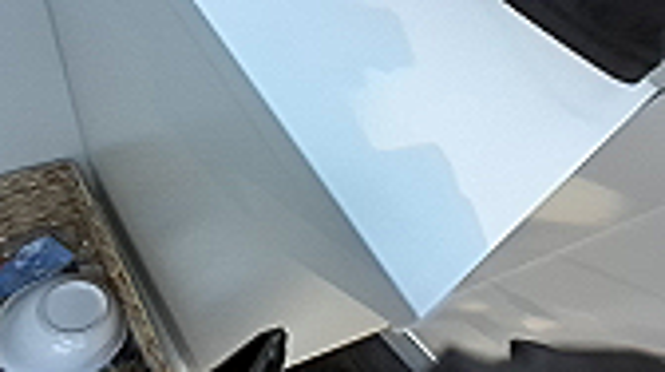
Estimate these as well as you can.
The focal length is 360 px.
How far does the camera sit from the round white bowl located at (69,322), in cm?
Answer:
56.7cm
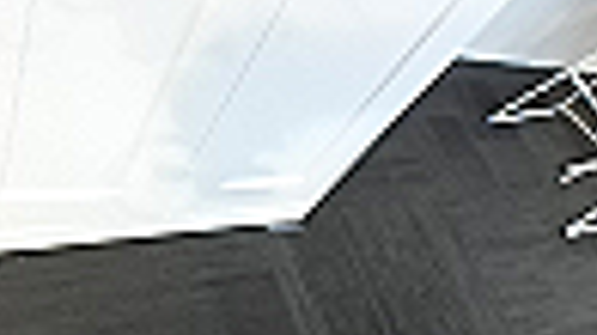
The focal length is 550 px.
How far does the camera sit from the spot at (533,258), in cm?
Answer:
170.5cm
